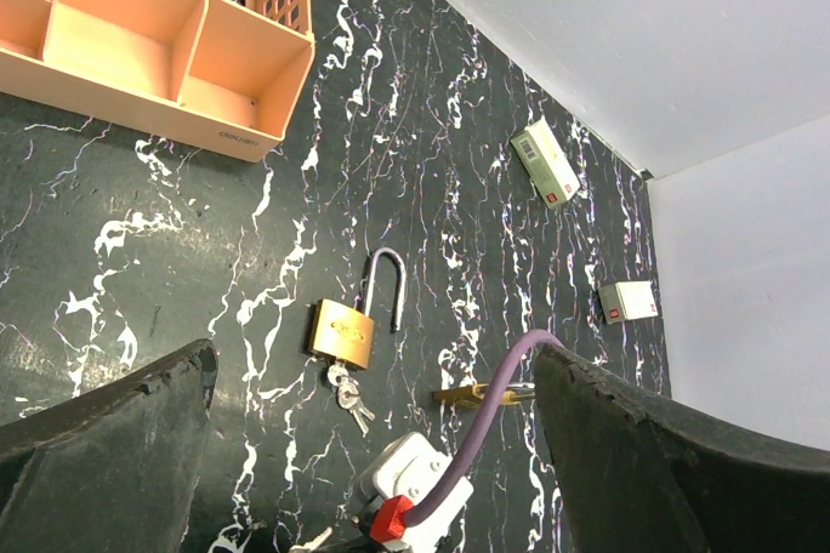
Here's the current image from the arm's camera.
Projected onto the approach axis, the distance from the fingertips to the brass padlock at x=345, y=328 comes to 17.5 centimeters.
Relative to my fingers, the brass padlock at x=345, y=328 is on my left.
